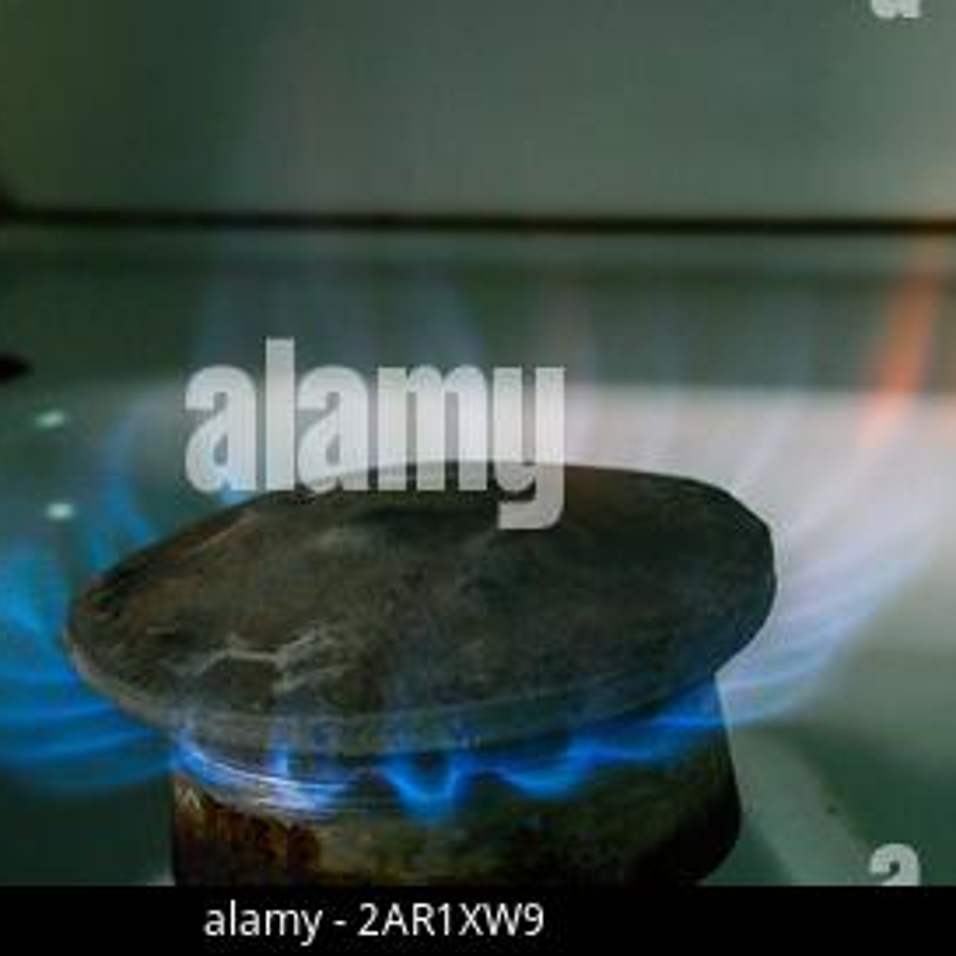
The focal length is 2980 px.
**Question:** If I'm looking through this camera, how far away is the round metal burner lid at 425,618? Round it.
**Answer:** 32 cm

